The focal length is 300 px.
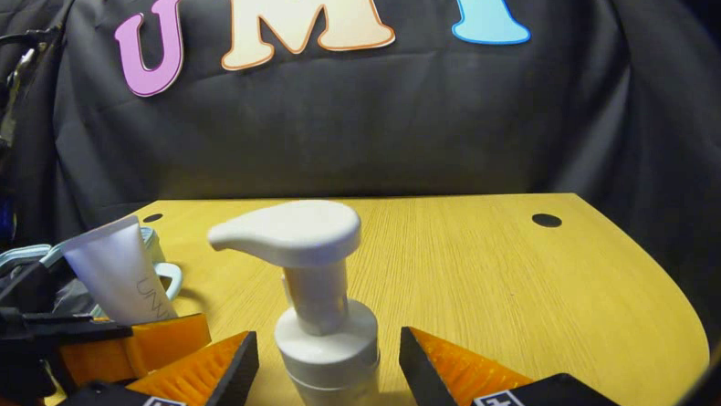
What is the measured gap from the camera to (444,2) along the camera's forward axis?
0.455m

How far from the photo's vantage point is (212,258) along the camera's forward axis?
16.34 inches

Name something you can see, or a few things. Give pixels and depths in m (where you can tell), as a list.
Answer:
- white pump bottle (321, 328): 0.106 m
- wooden table (502, 283): 0.313 m
- suitcase (27, 260)
- tube (119, 275)

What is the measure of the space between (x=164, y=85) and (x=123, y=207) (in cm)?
49.0

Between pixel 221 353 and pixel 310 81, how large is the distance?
0.566 meters

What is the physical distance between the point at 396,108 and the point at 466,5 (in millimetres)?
320

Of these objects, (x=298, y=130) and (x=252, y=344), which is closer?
(x=252, y=344)

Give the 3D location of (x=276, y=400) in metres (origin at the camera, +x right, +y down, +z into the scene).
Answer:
(-0.064, 0.184, 0.179)

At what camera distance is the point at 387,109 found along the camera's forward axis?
0.551 meters

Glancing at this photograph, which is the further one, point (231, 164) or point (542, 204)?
point (231, 164)

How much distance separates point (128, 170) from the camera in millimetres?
661

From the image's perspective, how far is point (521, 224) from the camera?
1.480ft

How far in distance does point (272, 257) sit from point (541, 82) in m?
0.658

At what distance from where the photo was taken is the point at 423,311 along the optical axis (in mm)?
284

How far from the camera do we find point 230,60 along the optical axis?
0.530 metres

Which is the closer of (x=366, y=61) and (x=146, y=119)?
(x=366, y=61)

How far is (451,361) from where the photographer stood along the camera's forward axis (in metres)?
0.105

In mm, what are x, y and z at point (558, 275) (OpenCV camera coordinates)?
(262, 103, 306)
